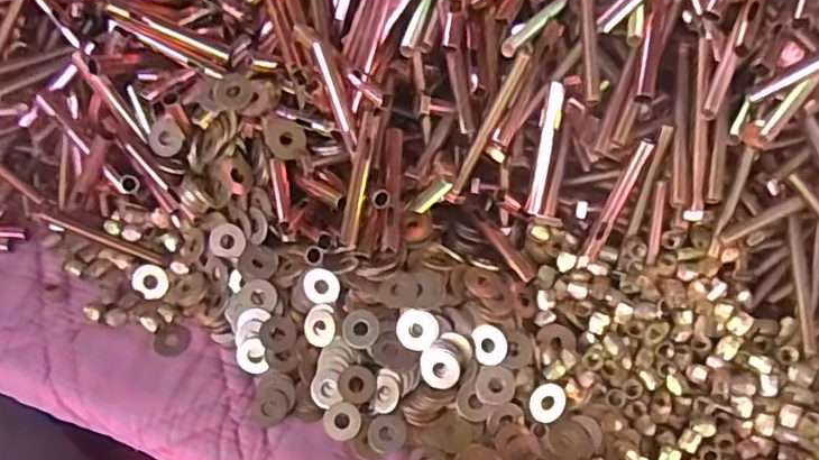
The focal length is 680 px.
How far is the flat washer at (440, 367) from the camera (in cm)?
43.2
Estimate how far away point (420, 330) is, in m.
0.430
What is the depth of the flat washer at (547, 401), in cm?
42.7
